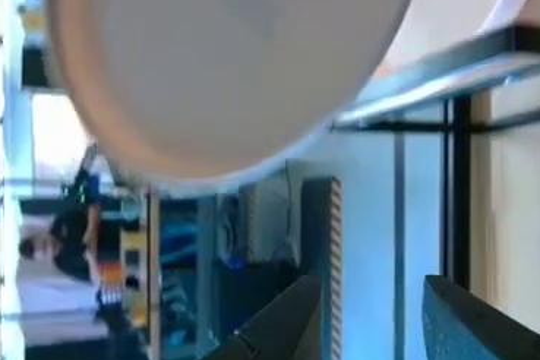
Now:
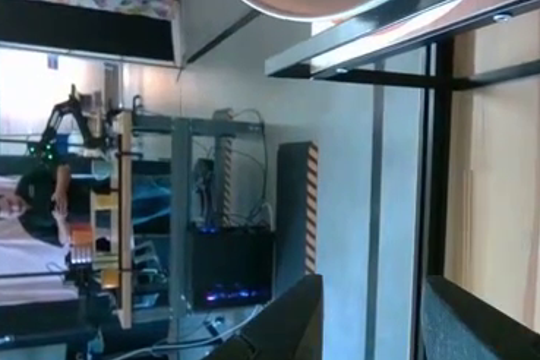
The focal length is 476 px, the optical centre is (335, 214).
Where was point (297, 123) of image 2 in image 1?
[320, 159]
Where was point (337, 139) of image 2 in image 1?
[360, 175]
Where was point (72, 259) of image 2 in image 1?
[102, 297]
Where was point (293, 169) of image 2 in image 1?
[317, 203]
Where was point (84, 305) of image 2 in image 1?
[113, 342]
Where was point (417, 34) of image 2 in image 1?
[433, 95]
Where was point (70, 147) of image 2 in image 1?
[101, 187]
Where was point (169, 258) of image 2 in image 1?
[195, 295]
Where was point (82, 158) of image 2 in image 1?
[112, 198]
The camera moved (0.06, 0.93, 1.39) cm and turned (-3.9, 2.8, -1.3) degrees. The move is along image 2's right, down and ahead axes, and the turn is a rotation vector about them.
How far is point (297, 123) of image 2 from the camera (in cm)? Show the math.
Same point in image 1: (320, 159)
Lens distortion: small
Without the rotation = (320, 159) rotated by (3.9, -2.8, 1.3) degrees = (298, 125)
Shift in y = 125 - 123 = 2 px, too small to triangulate
Depth ≈ 263.8 cm
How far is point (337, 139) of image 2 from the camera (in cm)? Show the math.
Same point in image 1: (360, 175)
Lens distortion: small
Without the rotation = (360, 175) rotated by (3.9, -2.8, 1.3) degrees = (338, 143)
Shift in y = 143 - 139 = 4 px, too small to triangulate
Depth ≈ 225.2 cm
